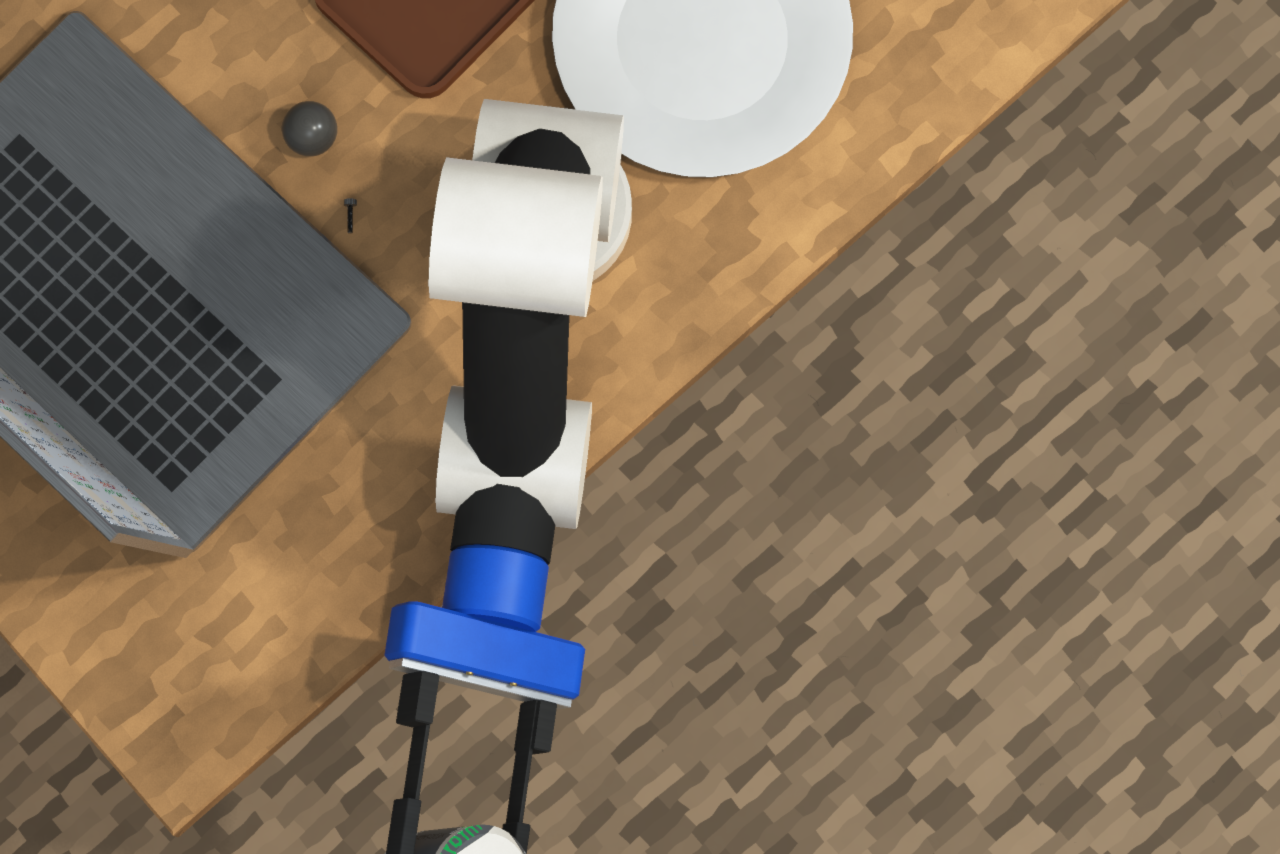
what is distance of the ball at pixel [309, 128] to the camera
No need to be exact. 2.2 m.
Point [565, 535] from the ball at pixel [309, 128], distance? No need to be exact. 0.9 m.
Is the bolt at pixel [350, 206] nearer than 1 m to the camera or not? No.
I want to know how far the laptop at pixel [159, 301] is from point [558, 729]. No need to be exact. 0.9 m.
